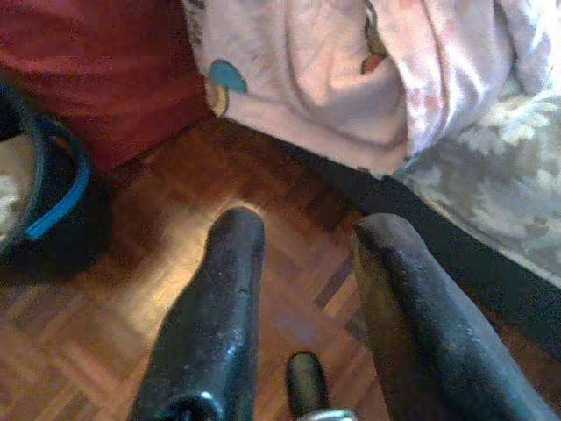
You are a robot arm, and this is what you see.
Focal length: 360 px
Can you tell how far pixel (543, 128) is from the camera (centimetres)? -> Roughly 28.8 centimetres
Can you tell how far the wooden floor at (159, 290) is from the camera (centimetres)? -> Roughly 64.4 centimetres
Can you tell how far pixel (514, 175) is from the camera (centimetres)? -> Roughly 31.9 centimetres
